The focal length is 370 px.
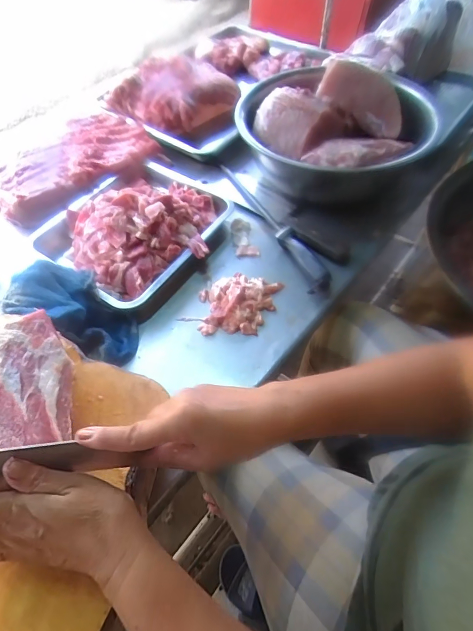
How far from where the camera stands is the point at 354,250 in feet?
2.169

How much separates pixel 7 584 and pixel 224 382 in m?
0.308

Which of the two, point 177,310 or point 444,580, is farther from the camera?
point 177,310

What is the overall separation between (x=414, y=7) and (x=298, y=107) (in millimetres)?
557

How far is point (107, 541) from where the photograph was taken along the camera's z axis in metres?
0.272

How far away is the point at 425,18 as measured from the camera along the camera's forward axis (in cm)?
90.9

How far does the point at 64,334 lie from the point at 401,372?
1.400 ft

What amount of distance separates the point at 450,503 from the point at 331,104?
0.680 metres

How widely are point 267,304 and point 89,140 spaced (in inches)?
21.63

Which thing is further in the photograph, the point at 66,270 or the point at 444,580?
the point at 66,270

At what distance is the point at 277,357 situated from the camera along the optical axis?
544mm

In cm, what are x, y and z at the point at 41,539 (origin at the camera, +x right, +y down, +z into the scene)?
(-14.7, 16.9, 27.7)

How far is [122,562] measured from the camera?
27.0 centimetres

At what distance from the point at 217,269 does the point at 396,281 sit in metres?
0.928

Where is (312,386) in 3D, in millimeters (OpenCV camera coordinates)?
(70, 66, 344)

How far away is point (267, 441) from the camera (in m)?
0.310

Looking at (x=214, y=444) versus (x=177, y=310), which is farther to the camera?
(x=177, y=310)

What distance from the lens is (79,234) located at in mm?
621

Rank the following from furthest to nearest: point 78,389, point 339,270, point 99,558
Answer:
point 339,270, point 78,389, point 99,558

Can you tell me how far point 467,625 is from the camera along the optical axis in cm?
20.2

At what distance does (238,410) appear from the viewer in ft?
1.021

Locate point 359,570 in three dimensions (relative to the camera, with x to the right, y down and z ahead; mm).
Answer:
(127, 264, 381)

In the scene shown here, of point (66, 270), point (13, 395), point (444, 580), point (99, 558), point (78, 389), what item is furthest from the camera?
point (66, 270)
